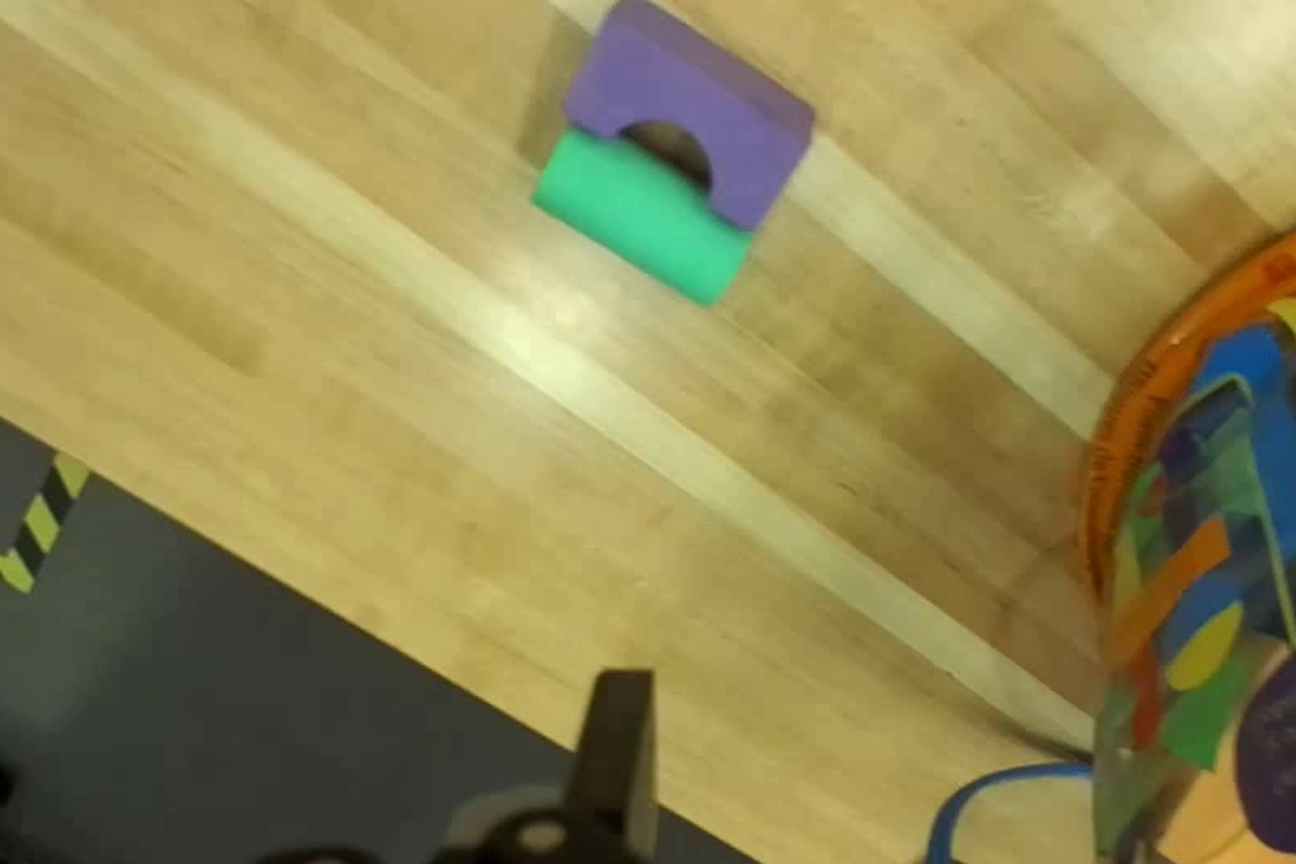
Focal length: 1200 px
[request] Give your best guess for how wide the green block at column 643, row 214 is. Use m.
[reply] About 0.034 meters
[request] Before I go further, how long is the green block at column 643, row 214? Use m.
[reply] About 0.073 meters
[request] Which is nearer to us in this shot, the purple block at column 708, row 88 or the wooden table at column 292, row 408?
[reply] The purple block
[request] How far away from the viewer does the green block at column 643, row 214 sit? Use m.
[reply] About 0.413 meters
